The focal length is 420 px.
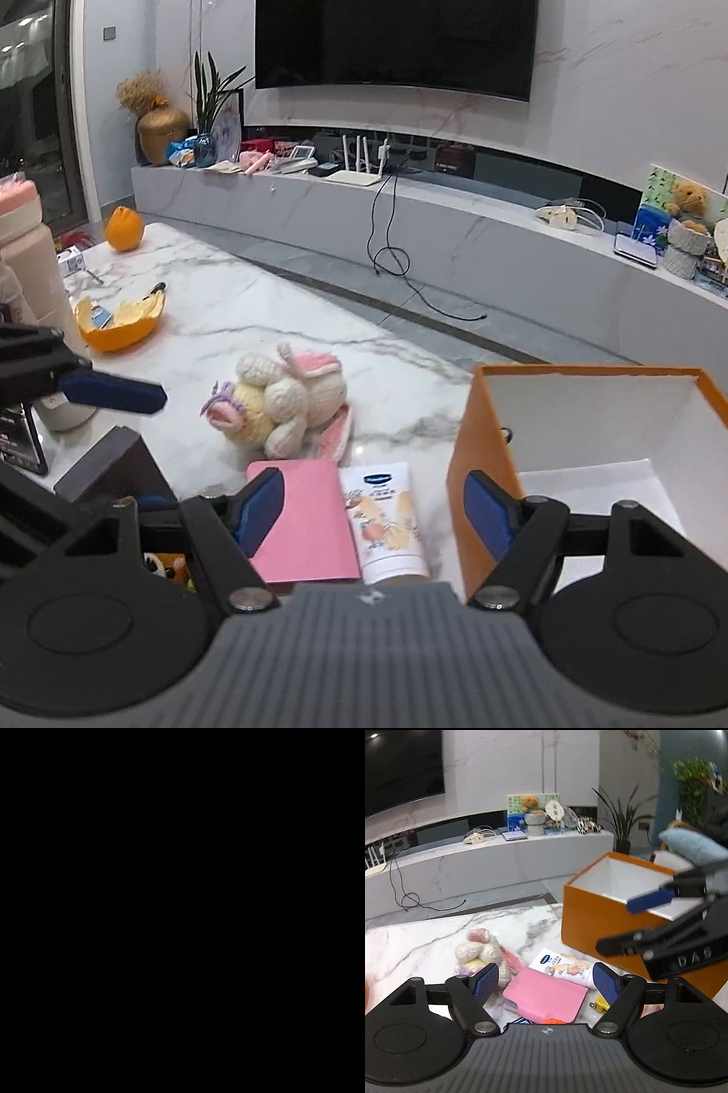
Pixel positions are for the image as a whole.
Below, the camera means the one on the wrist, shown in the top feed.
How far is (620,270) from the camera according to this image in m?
1.05

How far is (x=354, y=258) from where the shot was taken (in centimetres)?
159.3

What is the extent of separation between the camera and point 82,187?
83.94 inches

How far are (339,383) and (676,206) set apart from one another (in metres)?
1.28

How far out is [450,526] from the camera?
293mm

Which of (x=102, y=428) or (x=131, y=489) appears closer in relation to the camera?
(x=131, y=489)

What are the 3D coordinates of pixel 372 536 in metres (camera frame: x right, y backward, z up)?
(0.005, -0.261, -0.114)

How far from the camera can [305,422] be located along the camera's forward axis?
0.32 m

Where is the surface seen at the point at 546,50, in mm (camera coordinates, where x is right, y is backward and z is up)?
(598, -998, 1057)

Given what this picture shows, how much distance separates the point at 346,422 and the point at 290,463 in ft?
0.23

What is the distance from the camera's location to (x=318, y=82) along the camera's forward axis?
4.674 ft

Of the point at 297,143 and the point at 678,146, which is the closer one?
the point at 678,146

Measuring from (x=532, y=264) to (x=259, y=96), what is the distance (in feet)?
5.02

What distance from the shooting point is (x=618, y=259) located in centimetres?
105.1

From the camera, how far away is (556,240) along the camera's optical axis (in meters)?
1.13

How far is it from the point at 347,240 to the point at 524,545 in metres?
1.58

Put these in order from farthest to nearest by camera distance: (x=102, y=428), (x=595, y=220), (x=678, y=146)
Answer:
(x=595, y=220)
(x=678, y=146)
(x=102, y=428)

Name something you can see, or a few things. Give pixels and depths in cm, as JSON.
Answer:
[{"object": "orange box", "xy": [487, 448], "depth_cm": 22.6}, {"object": "pink notebook", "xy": [304, 521], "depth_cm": 27.3}]
